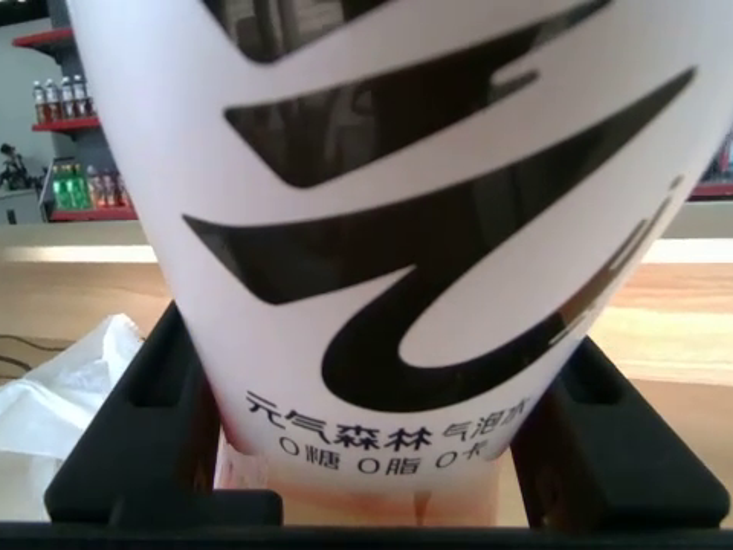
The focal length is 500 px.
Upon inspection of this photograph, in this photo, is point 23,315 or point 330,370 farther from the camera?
point 23,315

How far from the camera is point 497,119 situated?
1.73 inches

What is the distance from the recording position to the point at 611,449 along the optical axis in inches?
2.97

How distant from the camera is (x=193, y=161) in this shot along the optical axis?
48 mm

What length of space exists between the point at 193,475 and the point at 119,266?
2.156 ft

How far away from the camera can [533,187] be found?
48 mm

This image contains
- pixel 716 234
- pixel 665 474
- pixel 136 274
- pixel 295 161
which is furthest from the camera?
pixel 136 274

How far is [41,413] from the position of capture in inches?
16.98

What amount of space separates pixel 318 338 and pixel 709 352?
550 mm

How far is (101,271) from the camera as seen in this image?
661 mm

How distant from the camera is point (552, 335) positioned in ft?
0.21

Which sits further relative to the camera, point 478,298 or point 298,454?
point 298,454

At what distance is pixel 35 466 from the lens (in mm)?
419

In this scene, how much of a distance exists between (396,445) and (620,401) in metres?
0.04

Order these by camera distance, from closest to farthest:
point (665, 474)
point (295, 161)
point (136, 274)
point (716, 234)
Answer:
point (295, 161) → point (665, 474) → point (716, 234) → point (136, 274)

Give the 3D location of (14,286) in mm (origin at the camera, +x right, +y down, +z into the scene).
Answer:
(-531, 17, 699)

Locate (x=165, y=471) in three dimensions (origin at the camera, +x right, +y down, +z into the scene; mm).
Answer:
(-28, 27, 66)

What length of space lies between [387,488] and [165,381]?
0.04 meters

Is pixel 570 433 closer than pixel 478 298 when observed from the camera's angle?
No

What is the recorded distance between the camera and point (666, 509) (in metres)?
0.07

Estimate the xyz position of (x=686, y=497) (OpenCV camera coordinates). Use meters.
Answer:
(0.042, 0.029, 0.069)

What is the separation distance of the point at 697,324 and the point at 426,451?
0.51 m
